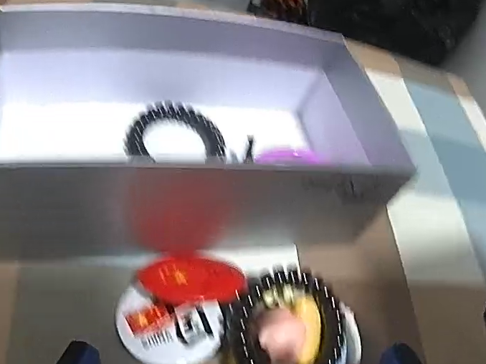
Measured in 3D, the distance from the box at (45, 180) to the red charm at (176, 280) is 63 millimeters.
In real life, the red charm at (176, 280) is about 42 millimeters long.
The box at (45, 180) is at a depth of 131 millimeters.
